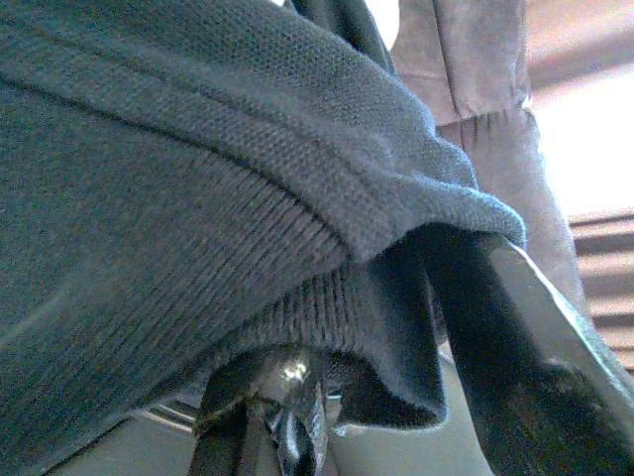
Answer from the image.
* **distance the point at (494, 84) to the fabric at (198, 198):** 37.7 inches
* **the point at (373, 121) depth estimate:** 3.4 inches
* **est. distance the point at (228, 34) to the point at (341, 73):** 0.9 inches
